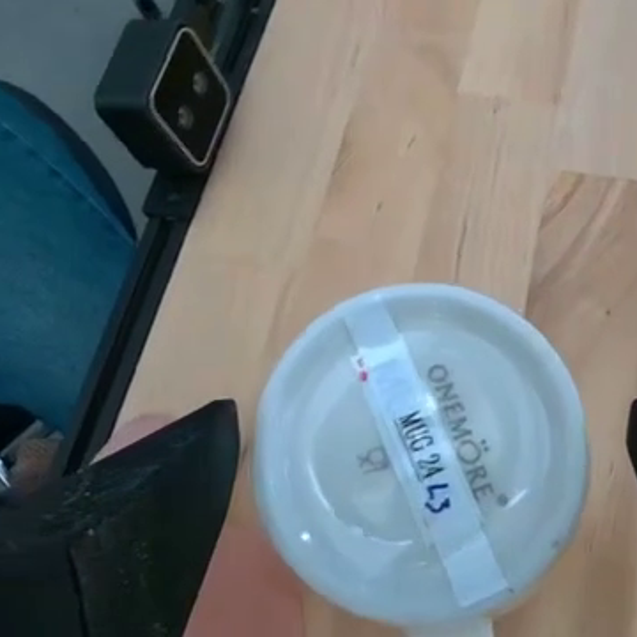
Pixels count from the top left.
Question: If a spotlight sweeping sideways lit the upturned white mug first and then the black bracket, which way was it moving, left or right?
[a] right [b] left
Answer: [b] left

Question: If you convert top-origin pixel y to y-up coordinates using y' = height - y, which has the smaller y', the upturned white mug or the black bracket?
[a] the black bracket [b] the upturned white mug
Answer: [b] the upturned white mug

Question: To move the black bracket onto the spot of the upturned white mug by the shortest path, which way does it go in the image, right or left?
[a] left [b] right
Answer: [b] right

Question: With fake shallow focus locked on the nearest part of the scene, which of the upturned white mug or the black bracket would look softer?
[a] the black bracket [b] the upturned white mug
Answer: [a] the black bracket

